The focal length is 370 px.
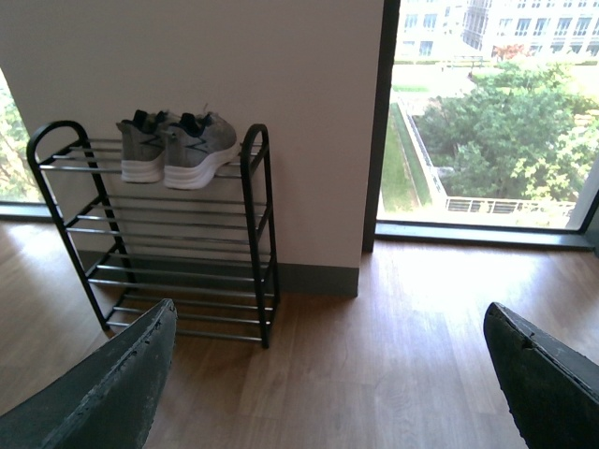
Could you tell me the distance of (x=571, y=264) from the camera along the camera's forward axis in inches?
48.67

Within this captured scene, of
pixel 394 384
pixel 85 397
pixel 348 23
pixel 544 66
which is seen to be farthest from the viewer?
pixel 544 66

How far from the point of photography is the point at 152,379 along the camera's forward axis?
0.09m

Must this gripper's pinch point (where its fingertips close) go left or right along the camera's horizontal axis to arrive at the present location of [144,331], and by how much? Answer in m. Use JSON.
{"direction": "left", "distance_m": 0.043}

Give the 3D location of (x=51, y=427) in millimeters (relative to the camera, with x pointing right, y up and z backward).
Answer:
(-39, -31, -58)

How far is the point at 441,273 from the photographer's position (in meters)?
1.20

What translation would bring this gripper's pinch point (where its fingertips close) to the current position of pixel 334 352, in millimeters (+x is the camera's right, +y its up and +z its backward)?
(81, -291, -844)

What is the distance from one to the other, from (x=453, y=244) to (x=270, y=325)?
2.424 ft

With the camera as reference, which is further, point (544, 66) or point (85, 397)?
point (544, 66)

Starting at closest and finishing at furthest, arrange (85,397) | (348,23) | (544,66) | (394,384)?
(85,397), (348,23), (394,384), (544,66)

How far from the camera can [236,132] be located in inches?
34.02

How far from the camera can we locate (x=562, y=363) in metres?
0.07

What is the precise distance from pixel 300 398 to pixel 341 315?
274 millimetres

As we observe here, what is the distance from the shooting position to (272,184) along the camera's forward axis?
0.94m

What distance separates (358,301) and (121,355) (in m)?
1.06

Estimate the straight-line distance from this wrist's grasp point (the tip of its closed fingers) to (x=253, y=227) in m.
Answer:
0.68

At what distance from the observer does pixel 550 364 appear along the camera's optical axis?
0.08 meters

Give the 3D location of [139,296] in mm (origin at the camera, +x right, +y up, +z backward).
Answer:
(-485, -205, -1128)

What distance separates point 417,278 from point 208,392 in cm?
70.2

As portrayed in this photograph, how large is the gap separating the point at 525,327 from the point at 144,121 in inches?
29.52

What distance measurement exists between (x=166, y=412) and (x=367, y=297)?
1.988 feet

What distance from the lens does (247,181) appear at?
27.18 inches

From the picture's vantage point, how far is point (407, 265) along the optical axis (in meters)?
1.24

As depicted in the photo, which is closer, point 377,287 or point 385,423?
point 385,423

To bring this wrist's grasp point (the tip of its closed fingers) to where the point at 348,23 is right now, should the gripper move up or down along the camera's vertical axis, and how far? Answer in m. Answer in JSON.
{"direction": "up", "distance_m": 0.416}

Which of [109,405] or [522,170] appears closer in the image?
[109,405]

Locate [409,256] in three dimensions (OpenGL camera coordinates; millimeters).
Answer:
(375, -96, -1271)
